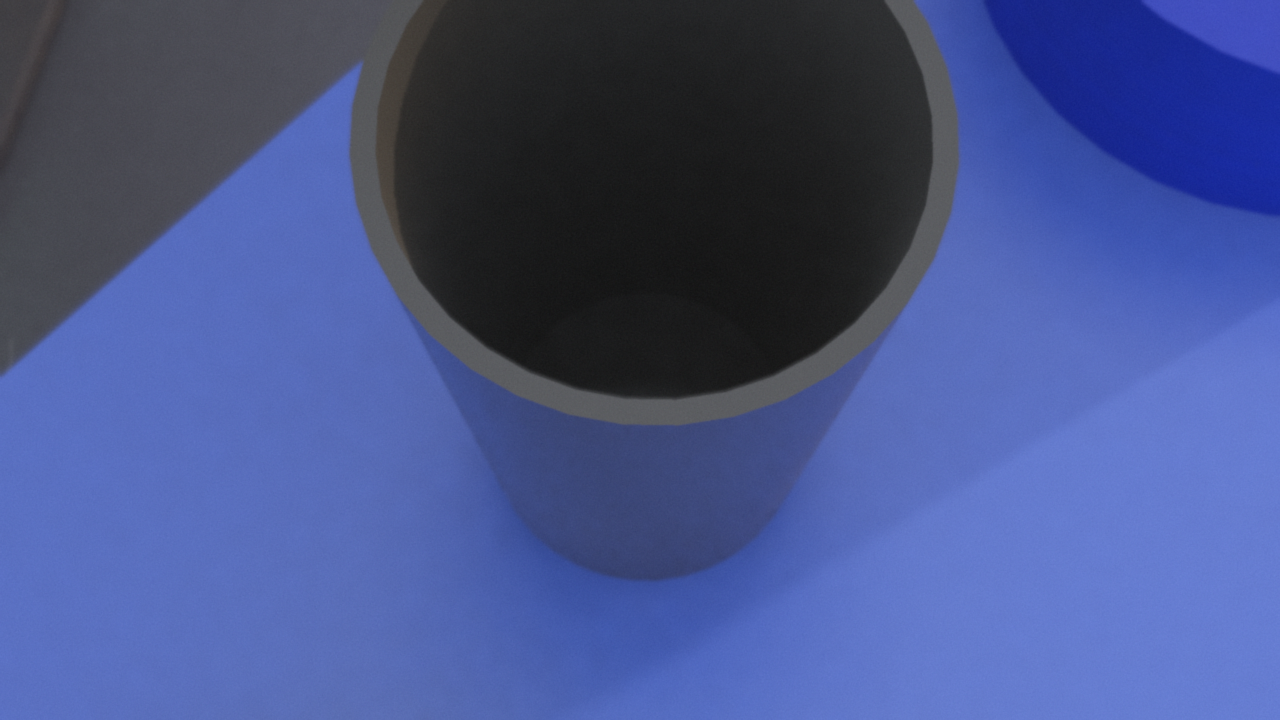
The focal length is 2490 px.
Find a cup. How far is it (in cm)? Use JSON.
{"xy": [652, 242], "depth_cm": 37.8}
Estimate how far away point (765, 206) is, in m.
0.354
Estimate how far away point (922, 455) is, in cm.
39.0
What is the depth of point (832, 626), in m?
0.381
